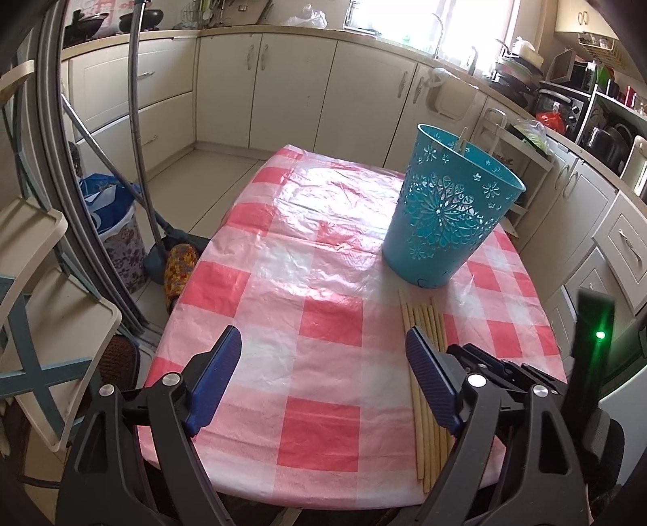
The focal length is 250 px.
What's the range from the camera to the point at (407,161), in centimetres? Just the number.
114.4
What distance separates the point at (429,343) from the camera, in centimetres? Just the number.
9.7
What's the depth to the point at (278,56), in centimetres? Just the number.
86.9
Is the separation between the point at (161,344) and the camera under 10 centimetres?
No.
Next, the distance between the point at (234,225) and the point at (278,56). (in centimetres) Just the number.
111.4
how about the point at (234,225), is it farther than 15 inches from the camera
No.
